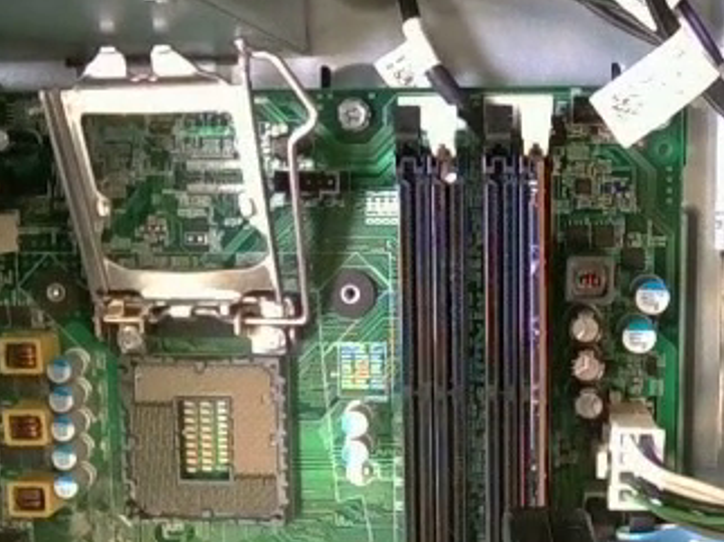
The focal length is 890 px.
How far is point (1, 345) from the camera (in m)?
0.217
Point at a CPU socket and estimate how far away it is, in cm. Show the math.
Position in the image: (205, 432)
Endpoints: (131, 439), (286, 439)
Size in pixels = 286 - 131 = 155 px
Physical size ≈ 4.0 cm
Distance from the camera = focal length · physical size / size in pixels = 890 · 4.0 / 155 = 23.0 cm
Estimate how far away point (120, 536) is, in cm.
22.9
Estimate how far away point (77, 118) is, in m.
0.198
